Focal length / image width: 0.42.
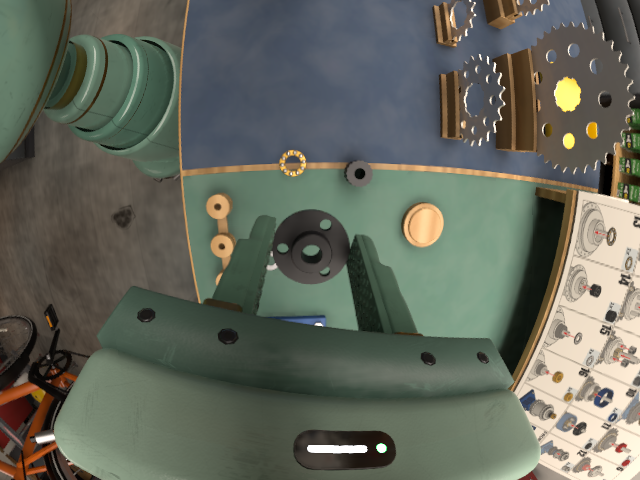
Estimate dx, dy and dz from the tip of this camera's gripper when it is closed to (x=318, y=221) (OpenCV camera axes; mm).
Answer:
(3, -10, -5)

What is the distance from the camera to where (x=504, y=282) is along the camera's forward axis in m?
0.317

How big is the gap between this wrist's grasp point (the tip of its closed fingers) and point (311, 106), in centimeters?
15.5

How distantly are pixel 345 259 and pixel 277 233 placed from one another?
0.042 metres

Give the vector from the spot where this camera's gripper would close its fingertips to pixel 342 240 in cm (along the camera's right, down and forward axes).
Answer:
(1.7, 0.0, -0.1)

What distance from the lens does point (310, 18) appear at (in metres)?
0.210

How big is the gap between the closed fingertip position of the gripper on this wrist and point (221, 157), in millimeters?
155

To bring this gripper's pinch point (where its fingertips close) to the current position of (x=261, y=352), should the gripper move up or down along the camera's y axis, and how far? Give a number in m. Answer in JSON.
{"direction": "down", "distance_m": 0.024}

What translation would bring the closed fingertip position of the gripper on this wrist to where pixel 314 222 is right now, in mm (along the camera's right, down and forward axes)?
(1, -10, -5)

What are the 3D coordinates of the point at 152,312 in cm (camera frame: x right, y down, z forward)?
(-4.0, 1.7, 5.4)

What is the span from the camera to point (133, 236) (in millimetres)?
1093

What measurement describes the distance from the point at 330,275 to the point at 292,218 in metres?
0.040

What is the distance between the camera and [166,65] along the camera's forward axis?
450 millimetres

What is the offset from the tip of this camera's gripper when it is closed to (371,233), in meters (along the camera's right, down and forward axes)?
(0.058, -0.007, 0.128)

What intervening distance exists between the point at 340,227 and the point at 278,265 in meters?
0.041

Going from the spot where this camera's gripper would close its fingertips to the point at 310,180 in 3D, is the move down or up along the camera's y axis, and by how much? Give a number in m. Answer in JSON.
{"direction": "up", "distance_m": 0.058}

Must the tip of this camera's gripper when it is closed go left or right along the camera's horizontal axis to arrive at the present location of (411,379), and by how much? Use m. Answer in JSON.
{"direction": "right", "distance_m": 0.026}

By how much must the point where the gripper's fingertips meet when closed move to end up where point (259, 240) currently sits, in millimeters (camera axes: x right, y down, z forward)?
(-23, 0, -34)

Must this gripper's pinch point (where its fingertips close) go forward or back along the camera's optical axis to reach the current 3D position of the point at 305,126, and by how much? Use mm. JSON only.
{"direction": "forward", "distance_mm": 92}

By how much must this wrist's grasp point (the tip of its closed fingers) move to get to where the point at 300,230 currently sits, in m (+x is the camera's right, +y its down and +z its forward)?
(-0.007, -0.006, -0.004)
